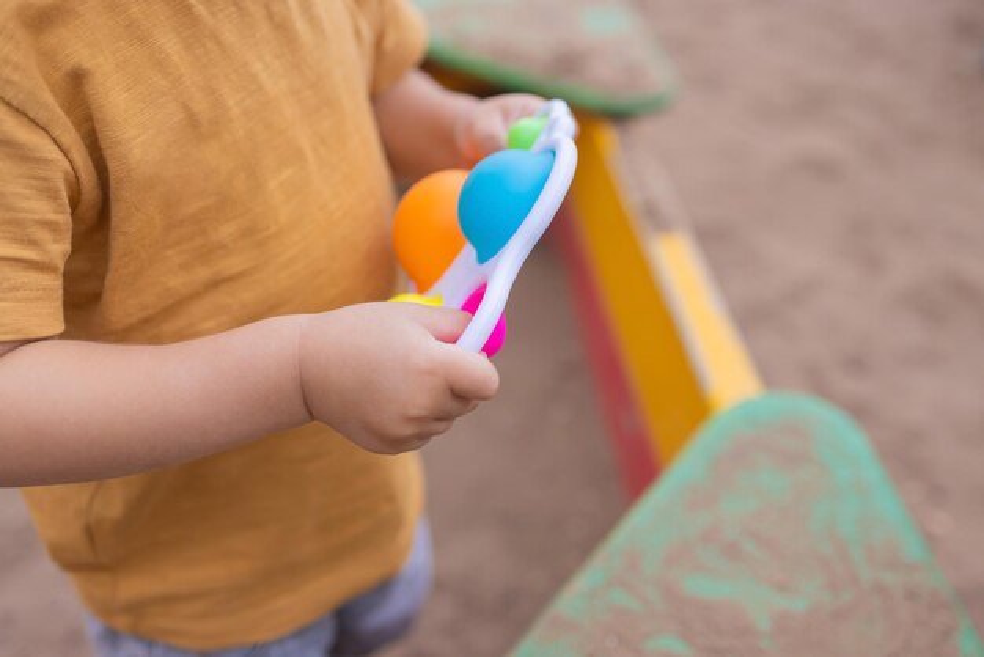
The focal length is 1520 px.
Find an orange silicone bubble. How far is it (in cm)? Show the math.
Position in the image: (429, 227)
Opposite edges: (417, 288), (442, 172)
Span in pixels = √((442 − 417)² + (288 − 172)²) = 119 px
True span ≈ 5.2 cm
Distance from the camera = focal length × true span ÷ span in pixels = 1520 × 5.2 ÷ 119 = 66.4 cm
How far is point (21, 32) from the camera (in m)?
0.55
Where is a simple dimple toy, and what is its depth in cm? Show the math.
Position in the image: (484, 223)
Opposite edges: (431, 302), (566, 104)
Span in pixels = √((566 − 431)² + (302 − 104)²) = 240 px
True span ≈ 9.7 cm
Distance from the camera = focal length × true span ÷ span in pixels = 1520 × 9.7 ÷ 240 = 61.4 cm
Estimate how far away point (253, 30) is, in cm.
62.7
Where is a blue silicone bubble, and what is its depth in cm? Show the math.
Position in the image: (500, 197)
Opposite edges: (470, 242), (530, 153)
Span in pixels = √((530 − 470)² + (242 − 153)²) = 107 px
True span ≈ 4.3 cm
Distance from the camera = focal length × true span ÷ span in pixels = 1520 × 4.3 ÷ 107 = 61.1 cm
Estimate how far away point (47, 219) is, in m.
0.57
